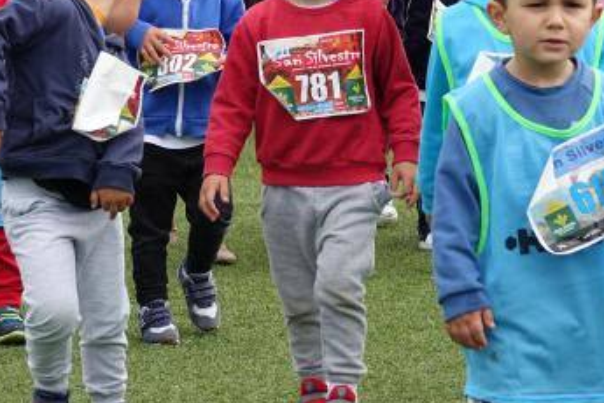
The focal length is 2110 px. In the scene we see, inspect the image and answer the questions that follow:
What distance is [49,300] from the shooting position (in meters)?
5.75

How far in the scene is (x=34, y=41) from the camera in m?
5.91

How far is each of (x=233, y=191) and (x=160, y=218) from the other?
11.6 ft

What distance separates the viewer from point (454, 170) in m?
4.70

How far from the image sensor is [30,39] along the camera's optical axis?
5.90 metres

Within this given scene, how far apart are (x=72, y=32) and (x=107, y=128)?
1.03 feet

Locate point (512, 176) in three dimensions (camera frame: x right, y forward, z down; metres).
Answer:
(0.46, 4.65, -0.06)

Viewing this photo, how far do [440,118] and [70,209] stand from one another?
1153 millimetres

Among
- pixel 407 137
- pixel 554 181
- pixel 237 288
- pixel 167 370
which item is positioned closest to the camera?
pixel 554 181

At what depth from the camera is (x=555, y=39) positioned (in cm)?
464

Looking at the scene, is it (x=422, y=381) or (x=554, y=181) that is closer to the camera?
(x=554, y=181)

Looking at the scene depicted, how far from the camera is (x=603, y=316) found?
466 centimetres

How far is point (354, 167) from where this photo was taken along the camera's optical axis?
5906 millimetres

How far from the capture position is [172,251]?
31.8ft

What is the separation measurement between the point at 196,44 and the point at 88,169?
5.84ft

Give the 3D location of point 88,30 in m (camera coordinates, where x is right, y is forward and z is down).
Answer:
(-0.61, 5.97, -0.49)

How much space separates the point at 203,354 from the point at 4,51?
75.8 inches

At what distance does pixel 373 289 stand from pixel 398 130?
2742 millimetres

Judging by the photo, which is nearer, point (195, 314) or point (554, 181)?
point (554, 181)

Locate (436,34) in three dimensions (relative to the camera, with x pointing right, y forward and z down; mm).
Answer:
(345, 5438, -429)

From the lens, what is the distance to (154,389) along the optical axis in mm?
6845

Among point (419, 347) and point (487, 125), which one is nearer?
point (487, 125)

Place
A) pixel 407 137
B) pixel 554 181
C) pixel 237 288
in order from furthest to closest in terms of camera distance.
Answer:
pixel 237 288, pixel 407 137, pixel 554 181
